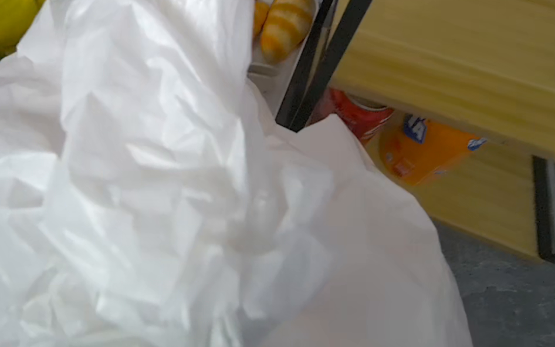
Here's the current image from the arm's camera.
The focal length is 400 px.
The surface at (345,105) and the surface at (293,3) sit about 212 millimetres from each other.
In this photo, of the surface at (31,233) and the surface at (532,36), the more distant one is the surface at (532,36).
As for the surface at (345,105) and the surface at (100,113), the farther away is the surface at (345,105).
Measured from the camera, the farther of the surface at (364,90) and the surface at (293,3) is the surface at (293,3).
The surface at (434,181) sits 491 millimetres from the camera.
